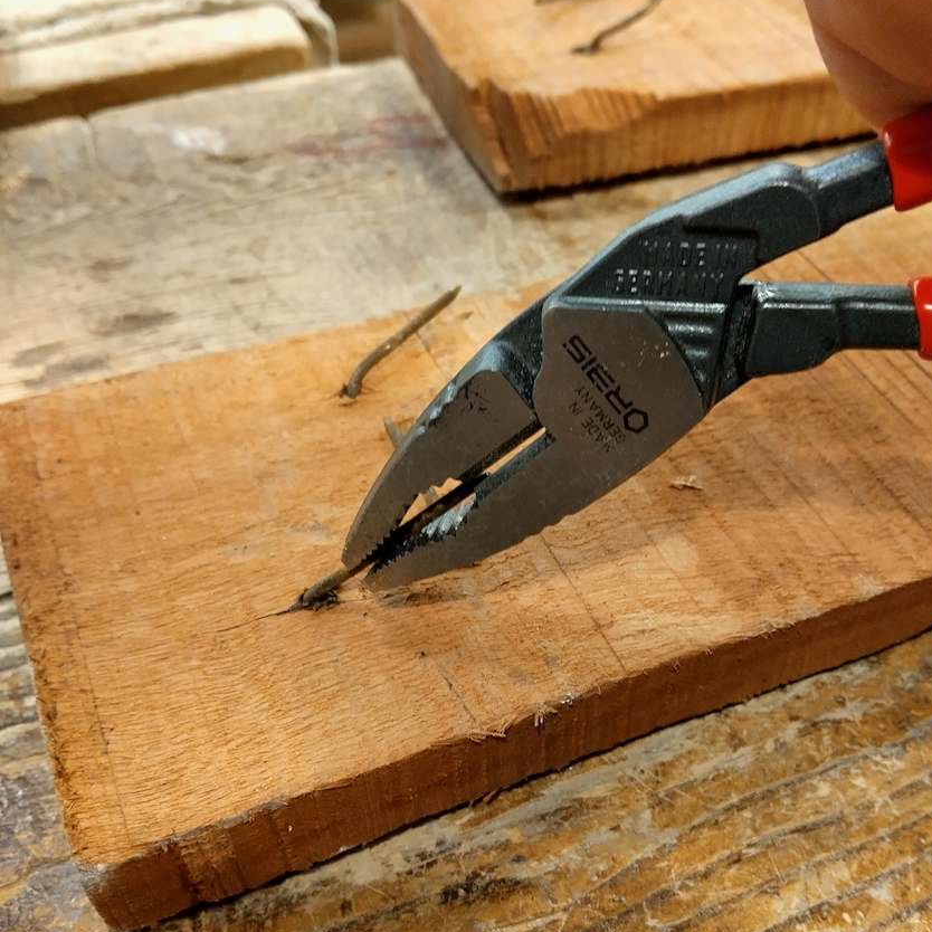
the metal plier head at 617,365 - width: 30 mm
the metal plier head at 617,365 estimated length: 105 mm
